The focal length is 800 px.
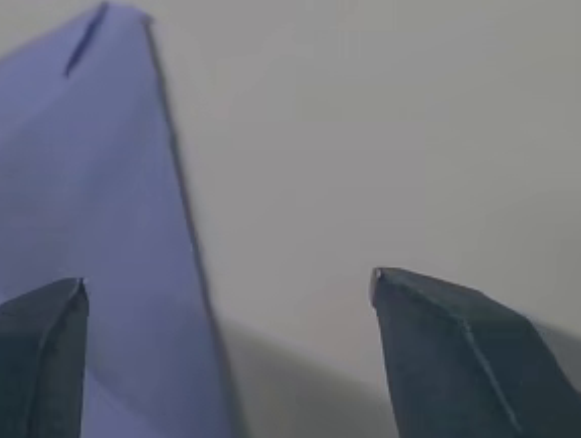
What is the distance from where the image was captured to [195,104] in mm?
152

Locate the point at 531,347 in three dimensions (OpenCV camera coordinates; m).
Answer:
(0.022, 0.012, 0.077)

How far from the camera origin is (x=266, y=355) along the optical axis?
0.13m

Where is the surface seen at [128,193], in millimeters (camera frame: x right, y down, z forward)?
(-30, -5, 142)

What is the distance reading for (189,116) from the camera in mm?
151

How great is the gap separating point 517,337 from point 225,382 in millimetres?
59

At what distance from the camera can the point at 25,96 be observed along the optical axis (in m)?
0.16

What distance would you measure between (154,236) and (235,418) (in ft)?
0.11

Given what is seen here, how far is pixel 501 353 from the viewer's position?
0.07 meters

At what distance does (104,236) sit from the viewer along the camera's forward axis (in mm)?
141

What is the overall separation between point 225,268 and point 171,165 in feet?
0.07

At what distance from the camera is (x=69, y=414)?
3.35 inches

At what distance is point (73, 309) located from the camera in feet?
0.29

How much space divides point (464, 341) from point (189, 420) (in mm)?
60

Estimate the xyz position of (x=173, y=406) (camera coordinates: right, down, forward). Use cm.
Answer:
(-1.9, 3.0, 12.6)

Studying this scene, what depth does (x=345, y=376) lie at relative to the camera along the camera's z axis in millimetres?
123
